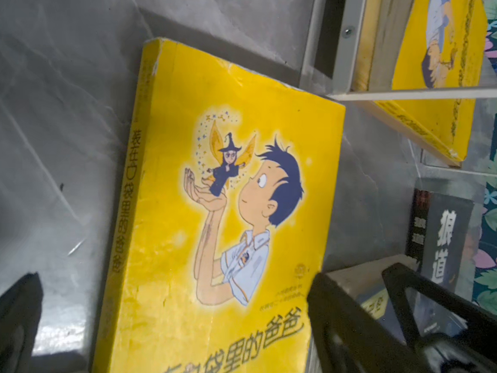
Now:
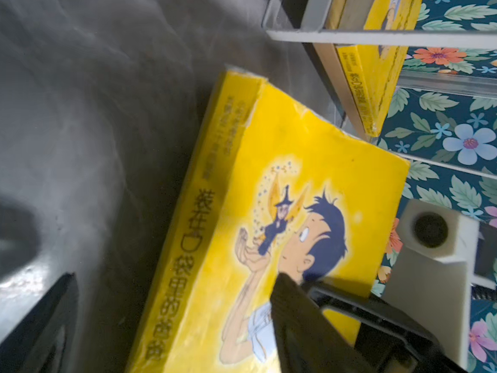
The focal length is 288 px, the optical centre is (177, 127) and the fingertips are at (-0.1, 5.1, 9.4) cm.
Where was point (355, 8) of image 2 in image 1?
[383, 63]
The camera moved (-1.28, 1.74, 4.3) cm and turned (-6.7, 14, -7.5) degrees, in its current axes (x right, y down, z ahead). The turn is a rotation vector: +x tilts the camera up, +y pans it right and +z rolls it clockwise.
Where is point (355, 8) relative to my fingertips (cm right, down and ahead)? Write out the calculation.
Match in image 1: (383, 63)
Lens distortion: small
With the camera's turn undone = (383, 63) rotated by (6.7, -14, 7.5) degrees = (302, 58)
Disparity in x = 302 - 355 = -53 px
Pixels from centre = 302 - 177 = 125 px
Depth = (focal length * move right - pixels from centre * move ahead) / disparity = (288 * (-1.28) - 125 * 4.3) / (-53) = (-368.64 - 537.5) / (-53) = -906.14 / (-53) = 17.1 cm
Right of the camera: about 10.7 cm
Down from the camera: about -6.6 cm
From the fingertips = (right, down, depth) - fingertips = (10.7, -6.6, 17.1) - (-0.1, 5.1, 9.4) = (10.8, -11.7, 7.7) cm
Would closing now pinch that exact spot? no
